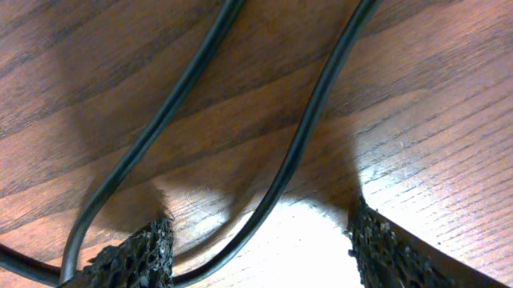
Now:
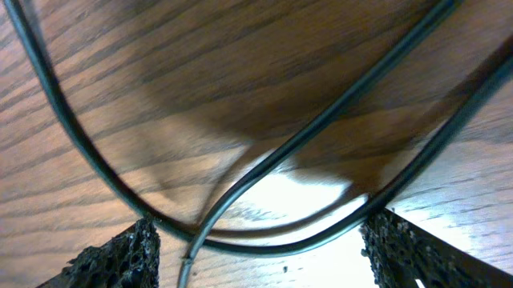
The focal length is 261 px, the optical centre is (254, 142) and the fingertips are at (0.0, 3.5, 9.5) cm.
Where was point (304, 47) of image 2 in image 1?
[121, 49]
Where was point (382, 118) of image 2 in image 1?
[220, 110]
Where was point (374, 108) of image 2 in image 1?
[210, 101]
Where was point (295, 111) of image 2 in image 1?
[132, 118]
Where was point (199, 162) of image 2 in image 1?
[50, 188]
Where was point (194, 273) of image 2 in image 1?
out of view
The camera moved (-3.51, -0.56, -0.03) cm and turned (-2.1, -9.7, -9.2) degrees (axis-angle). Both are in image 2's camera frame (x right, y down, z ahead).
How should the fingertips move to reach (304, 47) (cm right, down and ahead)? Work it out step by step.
Match in image 1: (121, 49)
Lens distortion: small
Corrected for the turn = (121, 49) rotated by (2.1, 9.7, 9.2) degrees = (187, 29)
Disparity in x = 187 - 304 = -117 px
Pixels from centre = 187 - 254 = -67 px
Depth = (focal length * move right - pixels from centre * move ahead) / disparity = (261 * (-3.51) - (-67) * (-0.03)) / (-117) = (-916.11 - 2.01) / (-117) = -918.12 / (-117) = 7.8 cm
Right of the camera = (x - centre x) * depth / focal length = (304 - 254) * 7.8 / 261 = 1.5 cm
Down from the camera = (y - centre y) * depth / focal length = (47 - 142) * 7.8 / 261 = -2.8 cm
Offset = (right, down, depth) - fingertips = (1.5, -2.8, 7.8) - (0.0, 3.5, 9.5) = (1.5, -6.3, -1.7) cm
Between the fingers? no
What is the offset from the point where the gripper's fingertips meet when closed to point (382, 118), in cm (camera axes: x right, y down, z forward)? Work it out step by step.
Match in image 1: (220, 110)
Lens distortion: small
Corrected for the turn = (220, 110) rotated by (2.1, 9.7, 9.2) degrees = (270, 99)
Disparity in x = 270 - 382 = -112 px
Pixels from centre = 270 - 254 = 16 px
Depth = (focal length * move right - pixels from centre * move ahead) / disparity = (261 * (-3.51) - 16 * (-0.03)) / (-112) = (-916.11 - (-0.48)) / (-112) = -915.63 / (-112) = 8.2 cm
Right of the camera = (x - centre x) * depth / focal length = (382 - 254) * 8.2 / 261 = 4.0 cm
Down from the camera = (y - centre y) * depth / focal length = (118 - 142) * 8.2 / 261 = -0.8 cm
Offset = (right, down, depth) - fingertips = (4.0, -0.8, 8.2) - (0.0, 3.5, 9.5) = (4.0, -4.3, -1.3) cm
Between the fingers? no
